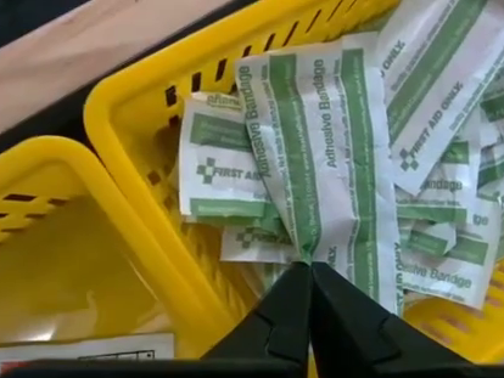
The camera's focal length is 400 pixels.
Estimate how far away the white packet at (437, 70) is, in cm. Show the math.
Actual size ≈ 3.4 cm
Opposite edges: (381, 34), (479, 98)
Size in pixels = sqrt((479 - 381)^2 + (98 - 34)^2) = 117 px
Depth = focal length * actual size / size in pixels = 400 * 3.4 / 117 = 11.6 cm
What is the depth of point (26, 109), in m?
0.122
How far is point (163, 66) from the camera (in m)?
0.090
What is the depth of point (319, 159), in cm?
10.7
